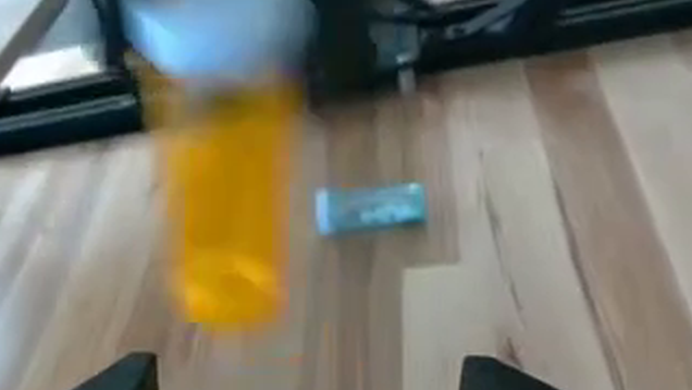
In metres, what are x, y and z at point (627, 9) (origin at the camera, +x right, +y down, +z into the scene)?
(0.198, -0.129, 0.543)

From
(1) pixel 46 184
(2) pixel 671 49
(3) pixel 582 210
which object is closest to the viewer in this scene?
(3) pixel 582 210

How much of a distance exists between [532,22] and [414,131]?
0.122 metres

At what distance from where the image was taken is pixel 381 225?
0.444 m

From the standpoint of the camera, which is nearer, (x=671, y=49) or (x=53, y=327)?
(x=53, y=327)

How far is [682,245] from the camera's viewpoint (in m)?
0.387

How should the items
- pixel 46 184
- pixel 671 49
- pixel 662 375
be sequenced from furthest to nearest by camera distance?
pixel 46 184, pixel 671 49, pixel 662 375

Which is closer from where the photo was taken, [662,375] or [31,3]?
[662,375]

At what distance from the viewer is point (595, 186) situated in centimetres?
43.5

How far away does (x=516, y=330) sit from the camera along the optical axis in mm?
364

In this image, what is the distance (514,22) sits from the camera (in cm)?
54.6

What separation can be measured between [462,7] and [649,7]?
0.130m

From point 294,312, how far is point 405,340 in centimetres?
6.9

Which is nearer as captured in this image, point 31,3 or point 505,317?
point 505,317

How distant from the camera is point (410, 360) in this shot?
0.361m

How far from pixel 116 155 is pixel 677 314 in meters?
0.428

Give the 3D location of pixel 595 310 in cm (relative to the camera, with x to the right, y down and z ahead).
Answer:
(12.3, 5.9, 36.5)

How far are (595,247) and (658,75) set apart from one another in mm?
170

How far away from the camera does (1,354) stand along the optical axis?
0.421 m

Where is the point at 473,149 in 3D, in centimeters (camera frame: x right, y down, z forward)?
(8.2, -2.9, 48.6)

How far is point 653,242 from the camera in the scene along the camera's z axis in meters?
0.392

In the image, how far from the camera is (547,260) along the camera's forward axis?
0.396 metres

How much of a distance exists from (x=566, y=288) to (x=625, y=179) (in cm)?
9.2
